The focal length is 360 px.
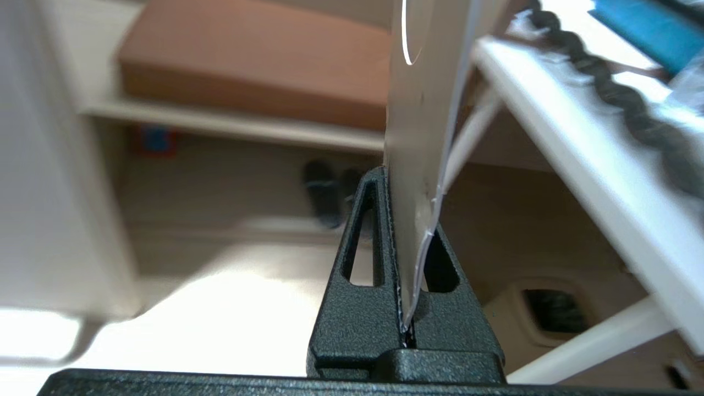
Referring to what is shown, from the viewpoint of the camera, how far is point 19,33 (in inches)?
14.24

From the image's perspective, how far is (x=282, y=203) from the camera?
111.1 centimetres

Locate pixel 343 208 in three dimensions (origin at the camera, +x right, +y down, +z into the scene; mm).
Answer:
(-31, 22, 1122)

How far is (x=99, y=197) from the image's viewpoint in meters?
0.56

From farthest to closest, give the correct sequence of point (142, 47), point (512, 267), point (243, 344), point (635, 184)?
1. point (512, 267)
2. point (243, 344)
3. point (142, 47)
4. point (635, 184)

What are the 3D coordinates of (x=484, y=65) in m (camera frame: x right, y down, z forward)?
(0.243, -0.253, 0.655)

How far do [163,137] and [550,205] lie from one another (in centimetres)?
155.5

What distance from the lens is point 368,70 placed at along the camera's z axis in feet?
2.95

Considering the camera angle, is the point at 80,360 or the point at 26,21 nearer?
the point at 26,21

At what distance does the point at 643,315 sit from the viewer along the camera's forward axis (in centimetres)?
40.5

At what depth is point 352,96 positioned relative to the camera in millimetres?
799

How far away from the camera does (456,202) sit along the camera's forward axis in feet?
4.64

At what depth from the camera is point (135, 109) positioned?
70.9cm

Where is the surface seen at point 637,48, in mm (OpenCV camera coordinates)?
(691, -375, 851)

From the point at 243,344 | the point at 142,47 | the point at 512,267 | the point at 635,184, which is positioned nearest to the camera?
the point at 635,184

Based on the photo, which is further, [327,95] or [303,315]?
[303,315]

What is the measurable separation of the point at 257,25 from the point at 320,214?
54.8 cm

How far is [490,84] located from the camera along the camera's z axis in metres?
0.72

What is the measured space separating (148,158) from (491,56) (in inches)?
38.52

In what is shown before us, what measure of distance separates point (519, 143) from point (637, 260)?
1317mm

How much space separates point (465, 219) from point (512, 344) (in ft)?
1.93

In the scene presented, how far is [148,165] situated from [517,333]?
3.640 ft

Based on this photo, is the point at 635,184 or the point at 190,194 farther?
the point at 190,194
